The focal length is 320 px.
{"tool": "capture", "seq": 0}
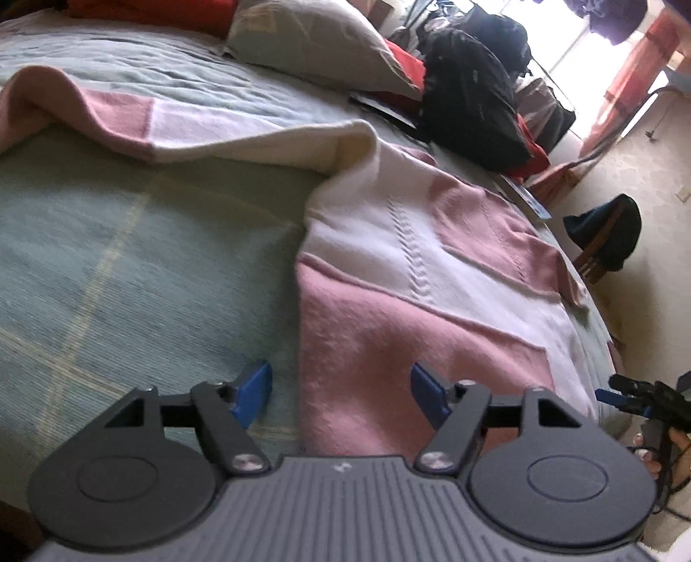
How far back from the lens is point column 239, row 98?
34.0 cm.

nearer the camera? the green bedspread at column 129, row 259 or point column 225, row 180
The green bedspread at column 129, row 259.

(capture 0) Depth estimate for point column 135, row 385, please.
11.3 cm.

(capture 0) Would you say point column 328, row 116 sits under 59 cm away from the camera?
Yes.

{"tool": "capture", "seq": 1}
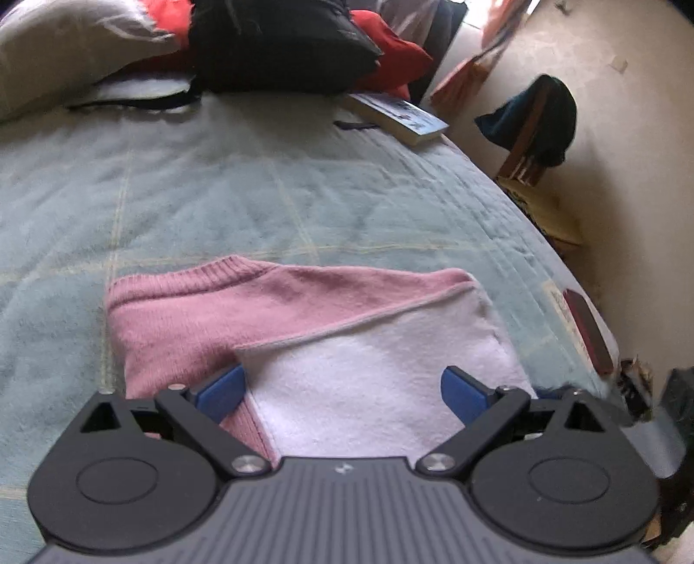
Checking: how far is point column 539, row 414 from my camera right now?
8.0 cm.

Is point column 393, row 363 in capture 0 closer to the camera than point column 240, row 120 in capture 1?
Yes.

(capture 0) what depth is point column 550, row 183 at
192.6 cm.

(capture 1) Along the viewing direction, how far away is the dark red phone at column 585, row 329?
40.8 cm.

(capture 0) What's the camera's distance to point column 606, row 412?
38.2 cm.

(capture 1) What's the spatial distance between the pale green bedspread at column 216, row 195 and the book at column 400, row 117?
50.2 cm.

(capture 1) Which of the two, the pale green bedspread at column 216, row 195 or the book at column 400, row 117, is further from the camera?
The book.

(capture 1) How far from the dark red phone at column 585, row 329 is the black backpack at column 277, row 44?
65.2 cm.

